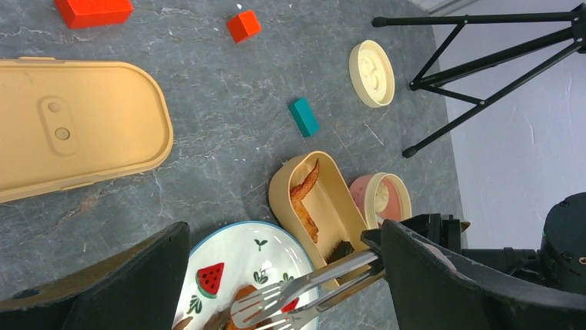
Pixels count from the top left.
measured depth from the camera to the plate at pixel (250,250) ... 37.3 cm
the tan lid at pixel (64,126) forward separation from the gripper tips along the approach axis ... 12.4 cm
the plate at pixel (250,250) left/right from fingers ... left 4.0 cm
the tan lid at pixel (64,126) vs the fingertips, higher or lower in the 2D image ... higher
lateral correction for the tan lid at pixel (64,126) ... left
